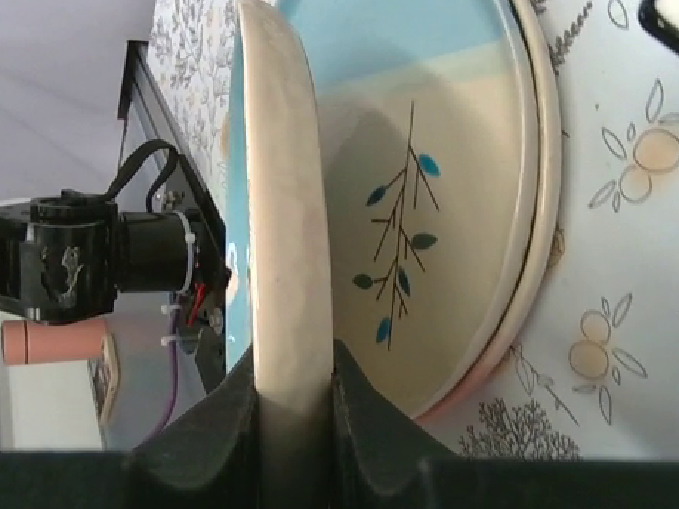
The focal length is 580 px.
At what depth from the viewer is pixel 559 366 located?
181 millimetres

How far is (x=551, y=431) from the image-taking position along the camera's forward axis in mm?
183

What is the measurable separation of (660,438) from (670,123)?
82mm

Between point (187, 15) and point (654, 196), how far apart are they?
43.2cm

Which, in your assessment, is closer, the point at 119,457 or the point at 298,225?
the point at 119,457

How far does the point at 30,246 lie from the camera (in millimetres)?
356

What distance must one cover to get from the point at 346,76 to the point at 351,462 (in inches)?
7.94

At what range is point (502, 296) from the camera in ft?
0.586

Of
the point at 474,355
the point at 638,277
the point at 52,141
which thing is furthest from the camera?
the point at 52,141

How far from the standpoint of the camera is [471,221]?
18.9 cm

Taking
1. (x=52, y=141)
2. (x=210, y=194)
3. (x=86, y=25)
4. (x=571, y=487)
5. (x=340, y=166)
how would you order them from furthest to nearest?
(x=52, y=141) > (x=86, y=25) > (x=210, y=194) > (x=340, y=166) > (x=571, y=487)

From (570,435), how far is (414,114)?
11.8 cm

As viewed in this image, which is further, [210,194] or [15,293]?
[210,194]

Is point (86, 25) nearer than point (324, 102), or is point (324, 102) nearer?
point (324, 102)

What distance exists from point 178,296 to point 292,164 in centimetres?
41.5

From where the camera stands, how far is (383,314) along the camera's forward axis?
227 millimetres

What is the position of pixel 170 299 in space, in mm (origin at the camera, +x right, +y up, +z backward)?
(-154, -41, -521)

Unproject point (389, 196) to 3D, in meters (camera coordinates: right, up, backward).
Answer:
(0.019, 0.022, -0.224)

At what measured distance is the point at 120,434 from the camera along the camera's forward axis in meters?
0.731

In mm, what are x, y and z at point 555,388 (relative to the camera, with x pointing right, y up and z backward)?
(67, -42, -182)

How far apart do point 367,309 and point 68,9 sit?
0.527 meters

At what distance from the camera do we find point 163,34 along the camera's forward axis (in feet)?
1.797

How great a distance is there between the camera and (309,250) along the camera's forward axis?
108mm
